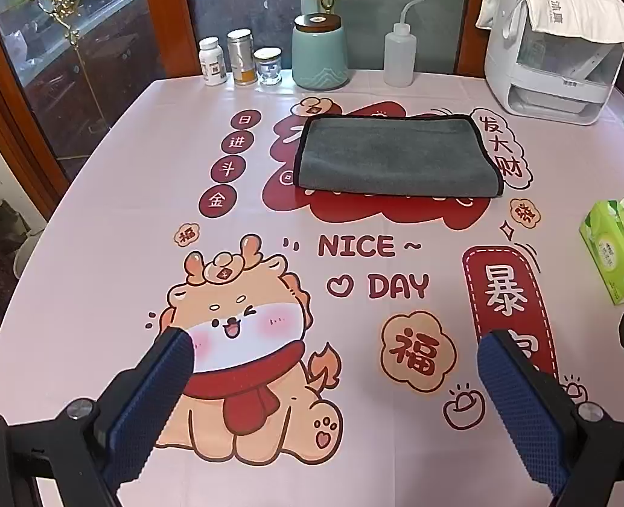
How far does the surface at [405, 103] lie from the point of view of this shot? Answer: 0.636 m
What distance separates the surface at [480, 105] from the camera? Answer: 0.631 m
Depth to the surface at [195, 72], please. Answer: 0.766 m
